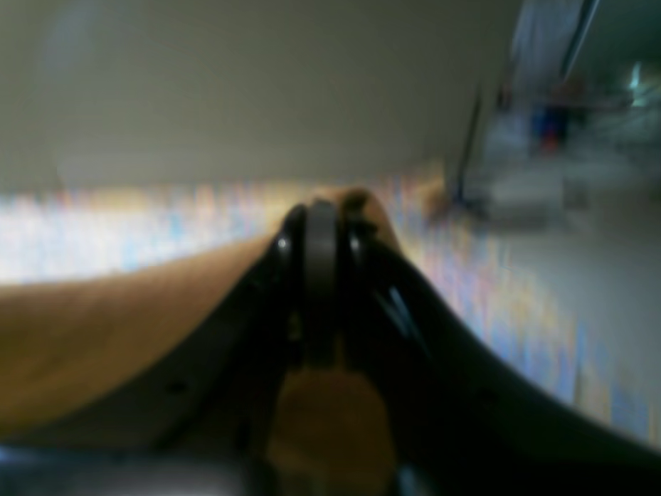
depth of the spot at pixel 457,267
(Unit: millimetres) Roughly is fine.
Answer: about 479 mm
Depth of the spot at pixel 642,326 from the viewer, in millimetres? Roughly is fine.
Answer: about 411 mm
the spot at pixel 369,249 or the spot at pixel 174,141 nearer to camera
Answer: the spot at pixel 369,249
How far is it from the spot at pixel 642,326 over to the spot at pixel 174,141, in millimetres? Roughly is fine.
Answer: about 640 mm
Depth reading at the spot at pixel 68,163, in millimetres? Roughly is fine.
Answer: about 586 mm
